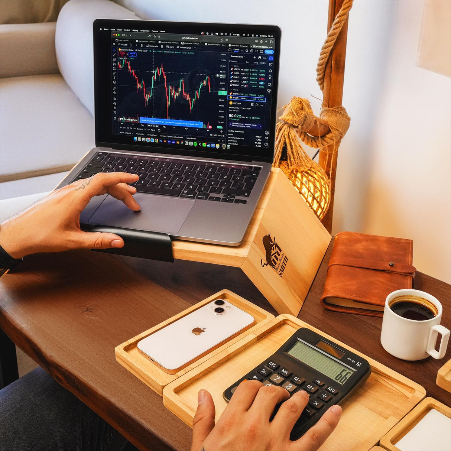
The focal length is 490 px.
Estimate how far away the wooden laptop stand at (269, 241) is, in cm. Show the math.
Endpoints: (172, 242), (300, 310)
True size: about 24.3 cm
Apparent size = sqrt((300 - 172)^2 + (310 - 242)^2) = 145 px
Distance from the camera = focal length * true size / apparent size = 490 * 24.3 / 145 = 82.1 cm
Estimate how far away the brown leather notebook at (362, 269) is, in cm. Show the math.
Endpoints: (327, 270), (413, 281)
True size: about 14.5 cm
Apparent size = sqrt((413 - 327)^2 + (281 - 270)^2) = 87 px
Distance from the camera = focal length * true size / apparent size = 490 * 14.5 / 87 = 81.7 cm
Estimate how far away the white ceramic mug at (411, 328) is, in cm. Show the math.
Endpoints: (414, 289), (414, 361)
True size: about 10.0 cm
Apparent size = 361 - 289 = 72 px
Distance from the camera = focal length * true size / apparent size = 490 * 10.0 / 72 = 68.1 cm
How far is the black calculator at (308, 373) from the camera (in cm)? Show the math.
Endpoints: (223, 396), (370, 368)
True size: about 19.6 cm
Apparent size = sqrt((370 - 223)^2 + (396 - 368)^2) = 150 px
Distance from the camera = focal length * true size / apparent size = 490 * 19.6 / 150 = 64.0 cm
